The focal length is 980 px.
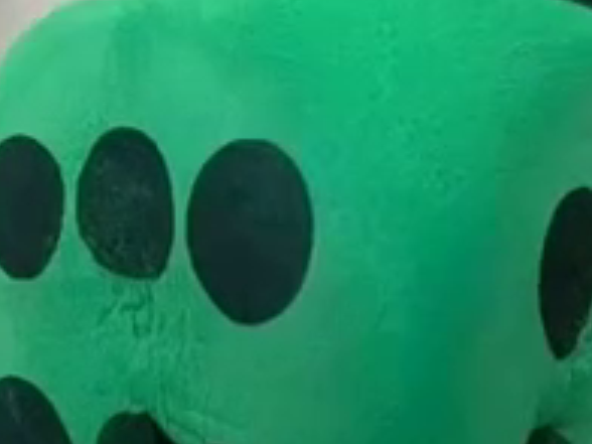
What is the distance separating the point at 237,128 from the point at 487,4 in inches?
0.98

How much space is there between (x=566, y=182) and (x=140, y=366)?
0.04 metres

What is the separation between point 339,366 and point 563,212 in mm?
26

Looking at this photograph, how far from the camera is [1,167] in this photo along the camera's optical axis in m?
0.11

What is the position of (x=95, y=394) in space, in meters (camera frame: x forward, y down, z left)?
(0.101, 0.018, 0.021)

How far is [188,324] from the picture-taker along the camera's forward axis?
0.09 metres

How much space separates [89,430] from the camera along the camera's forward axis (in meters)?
0.10

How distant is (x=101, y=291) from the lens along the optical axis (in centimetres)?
10.0

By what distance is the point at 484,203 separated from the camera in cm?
8.5

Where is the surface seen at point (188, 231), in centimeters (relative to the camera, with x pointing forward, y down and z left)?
(9.2, 0.1, 1.0)

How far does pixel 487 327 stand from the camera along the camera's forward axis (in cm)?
8.5

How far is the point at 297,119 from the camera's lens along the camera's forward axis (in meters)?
0.09

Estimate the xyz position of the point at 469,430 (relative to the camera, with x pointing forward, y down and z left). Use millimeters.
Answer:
(85, 18, -15)

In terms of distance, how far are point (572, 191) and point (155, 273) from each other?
40 millimetres

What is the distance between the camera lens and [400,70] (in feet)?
0.28

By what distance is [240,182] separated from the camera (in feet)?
0.29
